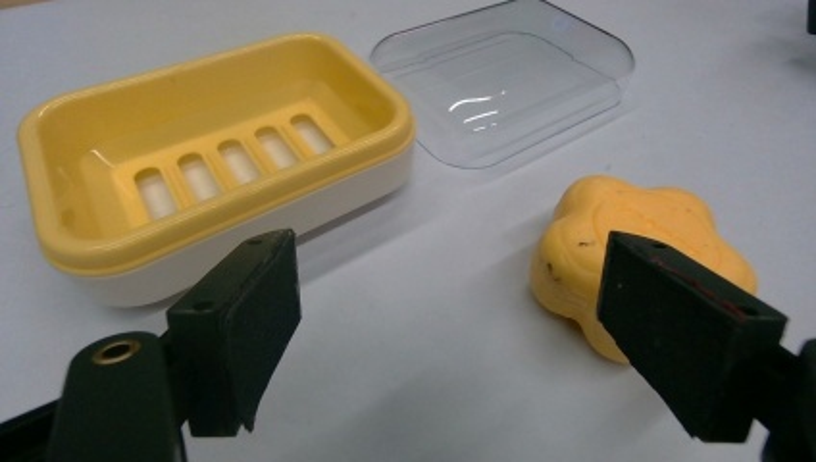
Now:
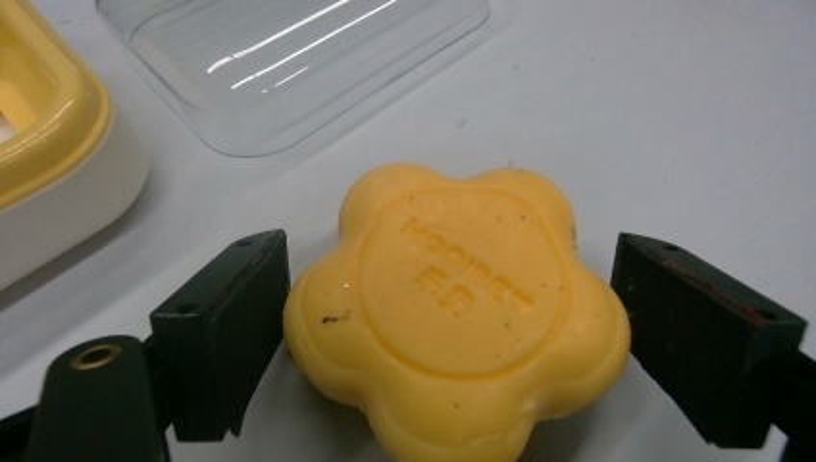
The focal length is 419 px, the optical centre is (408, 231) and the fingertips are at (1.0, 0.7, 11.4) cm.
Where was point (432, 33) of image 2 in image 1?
[582, 106]
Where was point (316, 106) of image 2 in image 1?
[511, 143]
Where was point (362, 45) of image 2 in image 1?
[539, 107]
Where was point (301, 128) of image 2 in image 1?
[501, 154]
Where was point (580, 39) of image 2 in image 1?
[690, 123]
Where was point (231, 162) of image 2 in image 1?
[451, 169]
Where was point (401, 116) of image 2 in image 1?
[566, 158]
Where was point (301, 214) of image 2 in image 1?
[505, 207]
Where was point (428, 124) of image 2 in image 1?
[584, 165]
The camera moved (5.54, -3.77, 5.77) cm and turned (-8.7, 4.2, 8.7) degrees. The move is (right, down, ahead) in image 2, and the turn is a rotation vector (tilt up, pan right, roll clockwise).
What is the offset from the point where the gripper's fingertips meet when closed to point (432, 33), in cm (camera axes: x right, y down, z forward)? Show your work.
In image 1: (582, 106)
Lens distortion: small
Corrected for the turn = (582, 106) rotated by (8.7, -4.2, -8.7) degrees = (530, 13)
Shift in x = 530 - 432 = 98 px
Pixels from centre = 530 - 408 = 122 px
Depth = (focal length * move right - pixels from centre * move ahead) / shift = (419 * 5.54 - 122 * 5.77) / 98 = (2321.26 - 703.94) / 98 = 1617.32 / 98 = 16.5 cm
Right of the camera = (x - centre x) * depth / focal length = (432 - 408) * 16.5 / 419 = 0.9 cm
Down from the camera = (y - centre y) * depth / focal length = (33 - 231) * 16.5 / 419 = -7.8 cm
From the fingertips = (right, down, depth) - fingertips = (0.9, -7.8, 16.5) - (1.0, 0.7, 11.4) = (-0.1, -8.5, 5.1) cm
Between the fingers? no
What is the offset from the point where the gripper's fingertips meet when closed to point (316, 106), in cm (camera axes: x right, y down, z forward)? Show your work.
In image 1: (511, 143)
Lens distortion: small
Corrected for the turn = (511, 143) rotated by (8.7, -4.2, -8.7) degrees = (463, 63)
Shift in x = 463 - 316 = 147 px
Pixels from centre = 463 - 408 = 55 px
Depth = (focal length * move right - pixels from centre * move ahead) / shift = (419 * 5.54 - 55 * 5.77) / 147 = (2321.26 - 317.35) / 147 = 2003.91 / 147 = 13.6 cm
Right of the camera = (x - centre x) * depth / focal length = (316 - 408) * 13.6 / 419 = -3.0 cm
Down from the camera = (y - centre y) * depth / focal length = (106 - 231) * 13.6 / 419 = -4.1 cm
From the fingertips = (right, down, depth) - fingertips = (-3.0, -4.1, 13.6) - (1.0, 0.7, 11.4) = (-4.0, -4.8, 2.2) cm
Between the fingers? no
